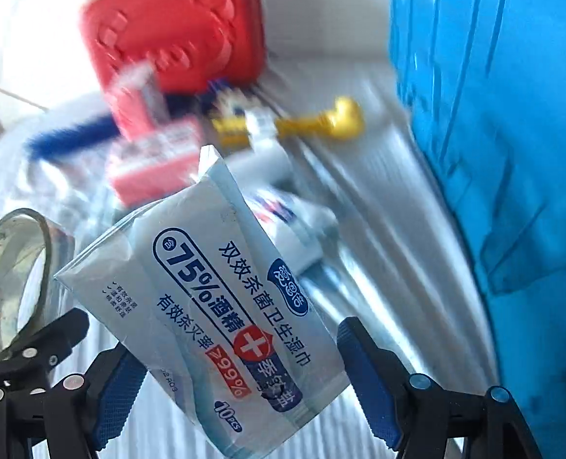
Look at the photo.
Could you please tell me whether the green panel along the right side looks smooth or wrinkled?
It's blue, not green, and looks wrinkled.

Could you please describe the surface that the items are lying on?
A silvery, ridged surface

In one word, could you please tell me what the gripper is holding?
Packet

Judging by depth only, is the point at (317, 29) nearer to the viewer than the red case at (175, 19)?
No.

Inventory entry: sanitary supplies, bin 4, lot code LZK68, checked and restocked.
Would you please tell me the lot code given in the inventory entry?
The lot code is LZK68.

